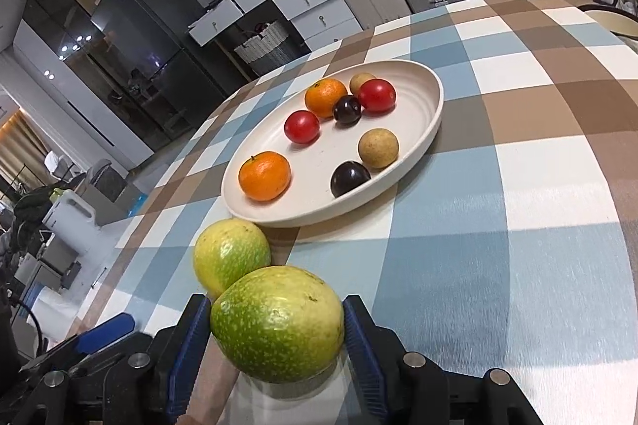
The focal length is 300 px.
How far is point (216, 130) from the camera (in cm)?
50.4
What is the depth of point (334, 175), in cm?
17.6
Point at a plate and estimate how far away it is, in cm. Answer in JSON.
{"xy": [314, 196], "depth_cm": 21.3}
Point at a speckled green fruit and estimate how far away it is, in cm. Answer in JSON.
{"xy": [279, 321], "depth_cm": 9.9}
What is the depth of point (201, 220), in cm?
30.9
